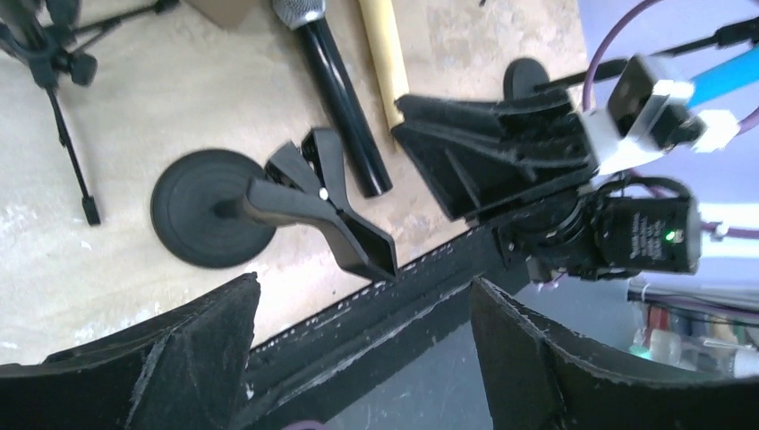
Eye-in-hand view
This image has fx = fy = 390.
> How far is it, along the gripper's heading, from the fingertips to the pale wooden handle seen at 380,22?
Roughly 35.7 centimeters ahead of the tips.
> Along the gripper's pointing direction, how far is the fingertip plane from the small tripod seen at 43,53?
About 15.0 centimeters along the axis.
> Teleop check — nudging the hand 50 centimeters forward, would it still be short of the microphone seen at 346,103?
no
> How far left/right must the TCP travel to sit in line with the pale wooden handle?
Just about 0.4 centimeters right.
